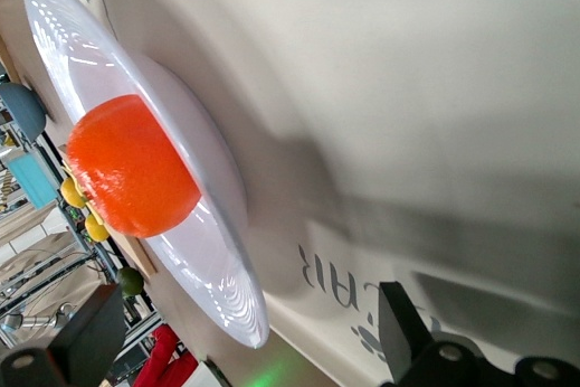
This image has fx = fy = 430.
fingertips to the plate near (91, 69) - Left 10.0 cm, then up 8.4 cm, then forward 10.0 cm
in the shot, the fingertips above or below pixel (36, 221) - Below
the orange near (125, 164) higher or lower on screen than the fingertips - Higher
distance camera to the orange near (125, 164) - 20.1 cm
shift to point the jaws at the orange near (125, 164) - Left 6.1 cm, then up 3.9 cm
